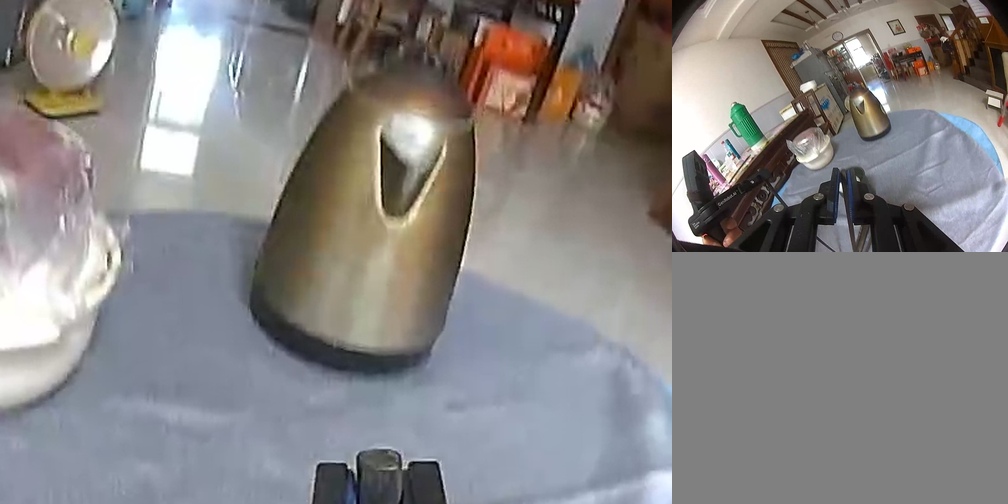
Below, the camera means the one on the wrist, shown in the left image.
breadth of the brass-coloured metal kettle at (373, 221):
137 millimetres
camera-to-brass-coloured metal kettle at (373, 221) distance:
515 millimetres
the brass-coloured metal kettle at (373, 221) major axis length:
229 millimetres
